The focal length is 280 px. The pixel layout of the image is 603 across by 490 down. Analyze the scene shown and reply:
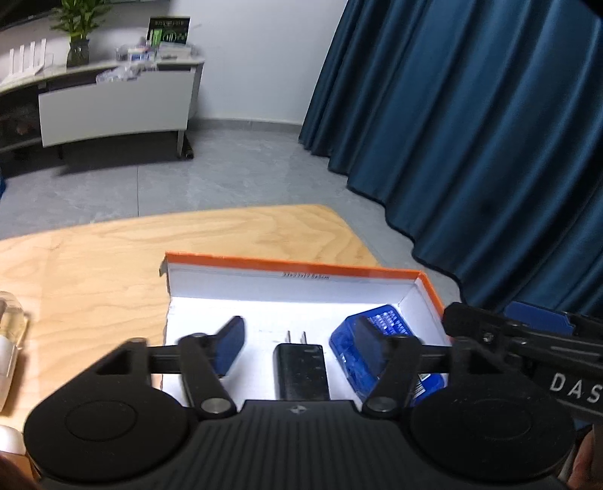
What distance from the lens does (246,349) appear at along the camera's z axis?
0.20 meters

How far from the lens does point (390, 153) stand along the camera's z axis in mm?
1142

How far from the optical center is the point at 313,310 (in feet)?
0.80

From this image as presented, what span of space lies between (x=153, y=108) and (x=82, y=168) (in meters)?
0.43

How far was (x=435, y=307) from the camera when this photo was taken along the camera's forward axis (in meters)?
0.23

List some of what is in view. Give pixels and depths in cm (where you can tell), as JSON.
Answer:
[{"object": "wooden table", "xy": [113, 256], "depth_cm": 22.4}, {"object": "blue case", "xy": [381, 324]}, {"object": "black plug charger", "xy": [300, 371], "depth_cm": 17.9}, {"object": "white cabinet", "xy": [113, 102], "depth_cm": 70.8}, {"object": "orange-rimmed white box", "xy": [290, 266], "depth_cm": 21.6}]

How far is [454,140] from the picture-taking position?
860 mm

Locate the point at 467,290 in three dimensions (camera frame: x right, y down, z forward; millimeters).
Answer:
(646, 121, 942)

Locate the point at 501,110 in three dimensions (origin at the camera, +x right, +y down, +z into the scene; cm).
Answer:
(66.2, -48.6, 64.9)

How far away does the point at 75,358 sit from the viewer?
0.15 metres

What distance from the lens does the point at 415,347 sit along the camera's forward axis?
91 mm

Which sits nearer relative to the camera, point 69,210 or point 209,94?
point 69,210

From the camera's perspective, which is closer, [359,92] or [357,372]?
[357,372]

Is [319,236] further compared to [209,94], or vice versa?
[209,94]

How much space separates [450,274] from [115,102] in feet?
4.80

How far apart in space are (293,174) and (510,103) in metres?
0.98

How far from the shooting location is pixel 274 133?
1.60m

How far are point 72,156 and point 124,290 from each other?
1.25 meters
